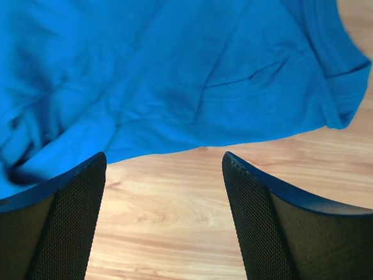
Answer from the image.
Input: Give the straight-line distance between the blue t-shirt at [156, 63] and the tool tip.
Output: 10.1cm
